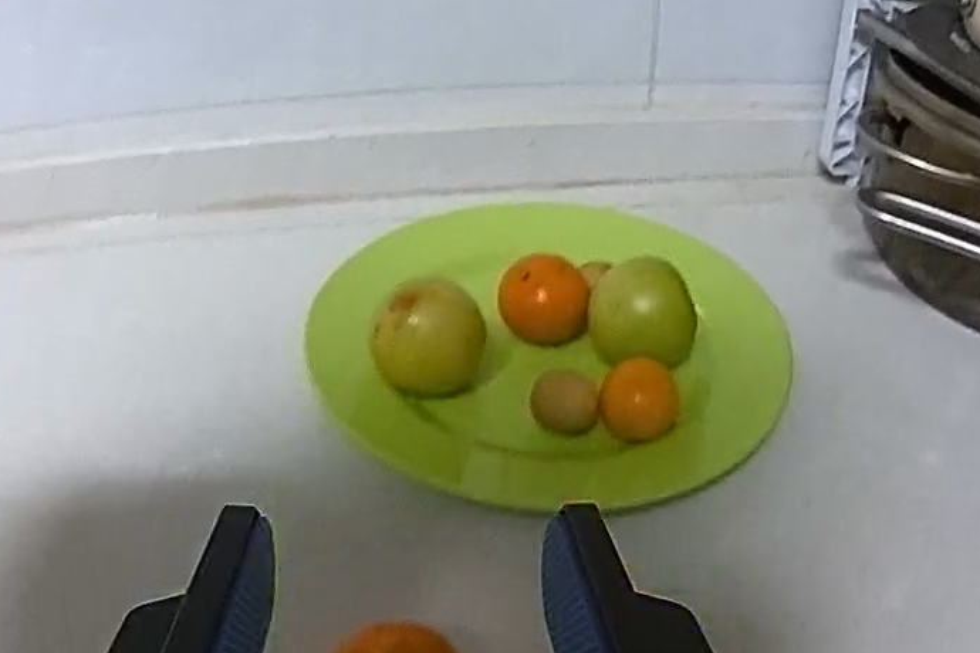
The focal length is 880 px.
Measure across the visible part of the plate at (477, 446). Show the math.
Actual size ≈ 21.4 cm
Opposite edges: (307, 359), (793, 359)
Size in the image = 793 - 307 = 486 px
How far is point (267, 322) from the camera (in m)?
0.429
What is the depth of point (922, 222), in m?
0.367
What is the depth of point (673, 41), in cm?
50.3
